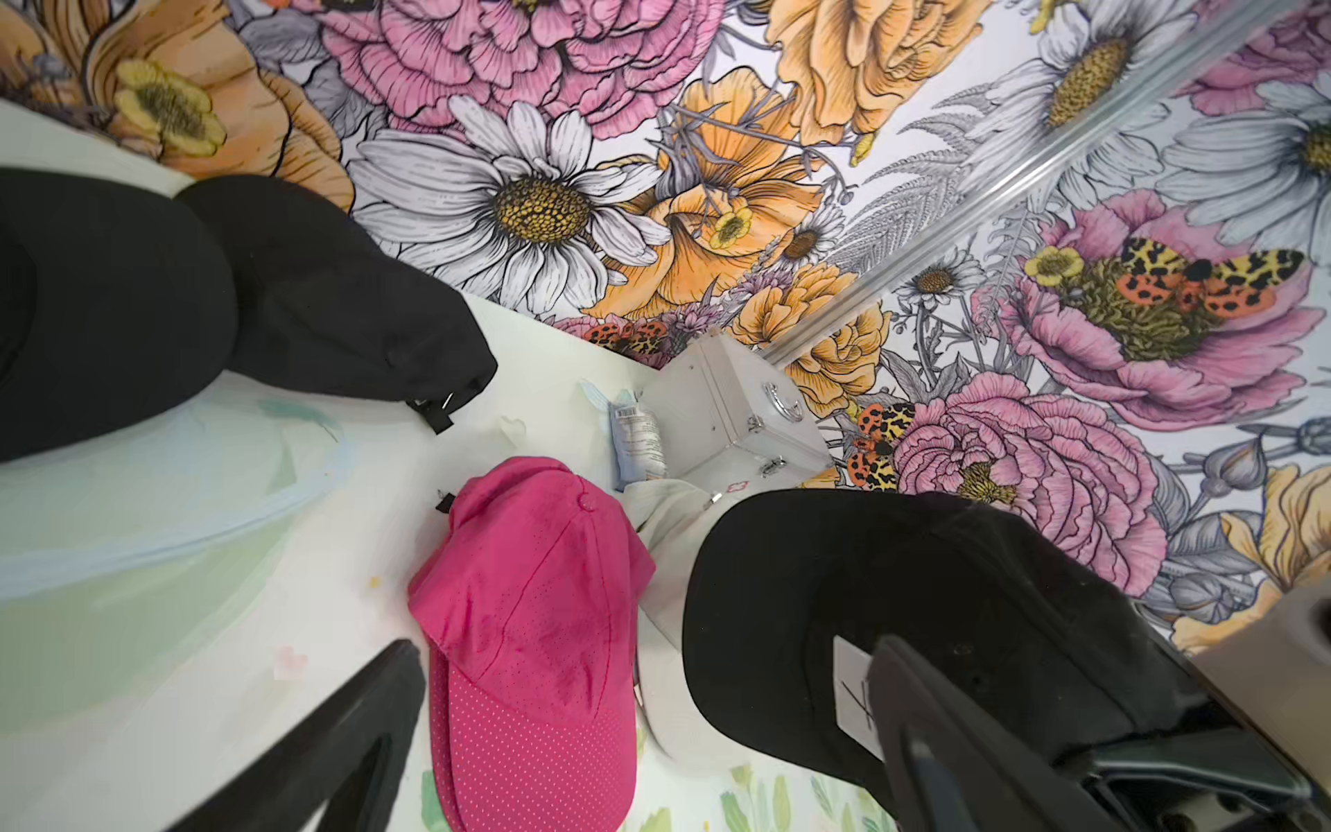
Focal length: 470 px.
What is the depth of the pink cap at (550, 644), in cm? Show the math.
Actual size: about 13.7 cm
Edges: (433, 644), (633, 644)
Apparent size = 633 - 433 = 200 px
Distance = focal length * actual size / apparent size = 470 * 13.7 / 200 = 32.2 cm
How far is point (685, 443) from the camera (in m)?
0.628
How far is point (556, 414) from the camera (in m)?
0.553
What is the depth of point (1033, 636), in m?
0.176
